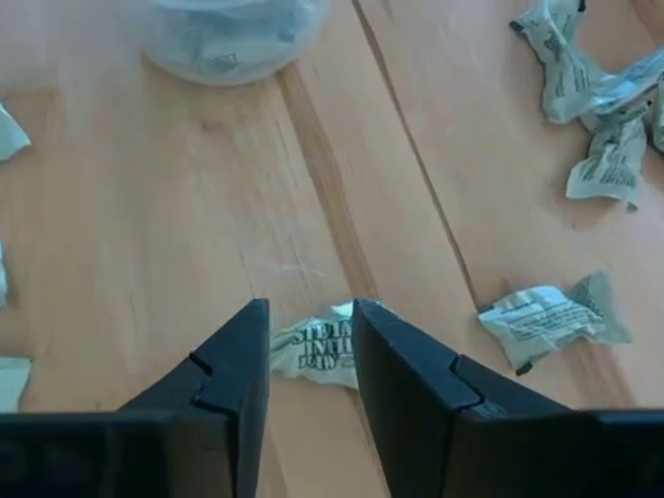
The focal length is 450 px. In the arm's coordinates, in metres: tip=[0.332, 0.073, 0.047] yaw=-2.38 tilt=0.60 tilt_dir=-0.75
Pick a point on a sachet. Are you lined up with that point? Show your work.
Sachet: at (314, 345)
Going straight down, the gripper lands at: (313, 333)
Offset right in the picture ≈ 0.001 m
Offset up in the picture ≈ -0.004 m
Picture right, in the arm's axes = (cos(yaw), sin(yaw)) = (cos(-2.38), sin(-2.38)) = (-0.724, -0.690)
Picture up, in the arm's axes = (-sin(yaw), cos(yaw)) = (0.690, -0.724)
Move = offset right × picture right + offset up × picture up = 0.001 × (-0.724, -0.690) + (-0.004) × (0.690, -0.724) = (-0.003, 0.002) m
Goal = tip + move = (0.332, 0.073) + (-0.003, 0.002) = (0.329, 0.075) m
Distance to move = √((-0.003)² + 0.002²) = 0.004 m
Lined up (within 0.02 m)? 0.004 < 0.02, so yes
